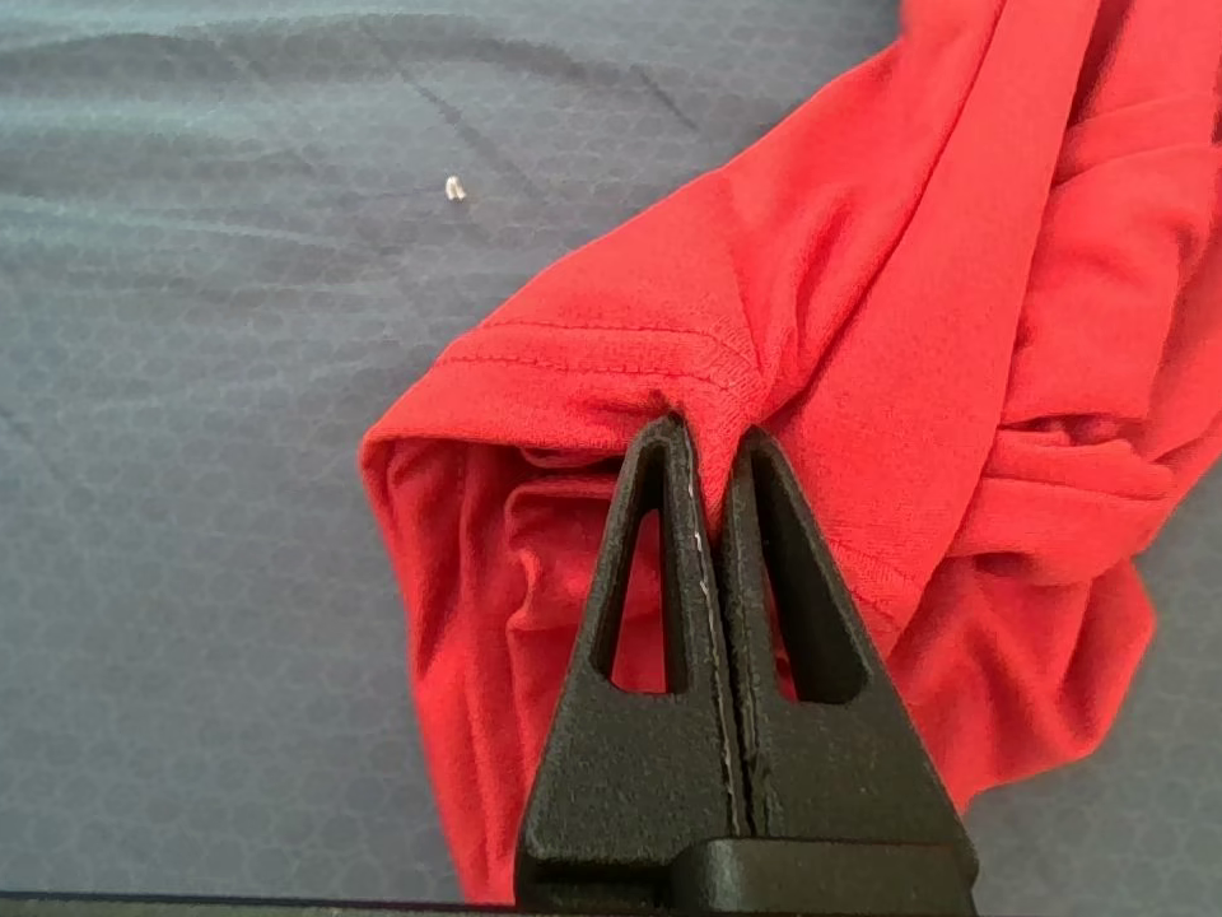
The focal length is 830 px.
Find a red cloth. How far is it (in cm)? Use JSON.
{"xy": [1010, 275], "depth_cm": 14.6}
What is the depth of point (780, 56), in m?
0.223
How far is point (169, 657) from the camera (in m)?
0.173
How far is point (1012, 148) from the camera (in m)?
0.152
